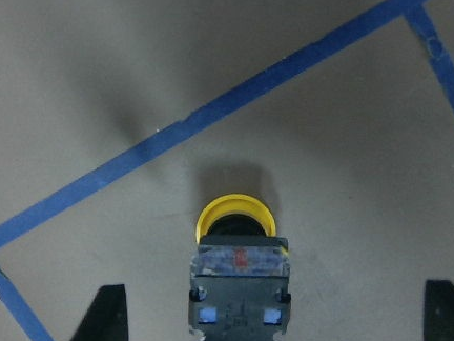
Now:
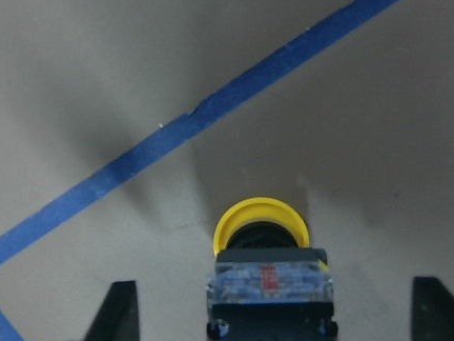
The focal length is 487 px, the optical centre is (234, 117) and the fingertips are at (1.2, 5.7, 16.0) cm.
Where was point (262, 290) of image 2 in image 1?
[234, 266]
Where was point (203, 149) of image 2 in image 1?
[192, 152]
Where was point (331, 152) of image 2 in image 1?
[298, 159]
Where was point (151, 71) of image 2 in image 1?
[152, 84]
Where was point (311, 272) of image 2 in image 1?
[274, 254]
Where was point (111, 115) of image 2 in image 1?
[116, 119]
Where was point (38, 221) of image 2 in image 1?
[47, 205]
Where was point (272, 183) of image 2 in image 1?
[248, 183]
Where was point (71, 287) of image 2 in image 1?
[73, 262]
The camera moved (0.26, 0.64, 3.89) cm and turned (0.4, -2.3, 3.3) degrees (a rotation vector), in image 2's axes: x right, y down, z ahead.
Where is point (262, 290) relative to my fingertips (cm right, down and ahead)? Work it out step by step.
Match in image 1: (234, 266)
Lens distortion: small
Corrected for the turn = (234, 266) rotated by (-0.4, 2.3, -3.3) degrees = (262, 269)
Shift in y = 269 - 290 = -21 px
Pixels from centre = 269 - 117 = 152 px
Depth = (focal length * move down - pixels from centre * move ahead) / shift = (487 * 0.64 - 152 * 3.89) / (-21) = (311.68 - 591.28) / (-21) = -279.6 / (-21) = 13.3 cm
Right of the camera = (x - centre x) * depth / focal length = (262 - 234) * 13.3 / 487 = 0.8 cm
Down from the camera = (y - centre y) * depth / focal length = (290 - 117) * 13.3 / 487 = 4.7 cm
From the fingertips = (right, down, depth) - fingertips = (0.8, 4.7, 13.3) - (1.2, 5.7, 16.0) = (-0.4, -1.0, -2.7) cm
Between the fingers? maybe
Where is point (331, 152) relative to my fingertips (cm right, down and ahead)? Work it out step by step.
Match in image 1: (298, 159)
Lens distortion: small
Corrected for the turn = (298, 159) rotated by (-0.4, 2.3, -3.3) degrees = (320, 158)
Shift in x = 320 - 331 = -11 px
Pixels from centre = 320 - 234 = 86 px
Depth = (focal length * move right - pixels from centre * move ahead) / shift = (487 * 0.26 - 86 * 3.89) / (-11) = (126.62 - 334.54) / (-11) = -207.92 / (-11) = 18.9 cm
Right of the camera = (x - centre x) * depth / focal length = (331 - 234) * 18.9 / 487 = 3.8 cm
Down from the camera = (y - centre y) * depth / focal length = (152 - 117) * 18.9 / 487 = 1.4 cm
From the fingertips = (right, down, depth) - fingertips = (3.8, 1.4, 18.9) - (1.2, 5.7, 16.0) = (2.6, -4.3, 2.9) cm
Between the fingers? no
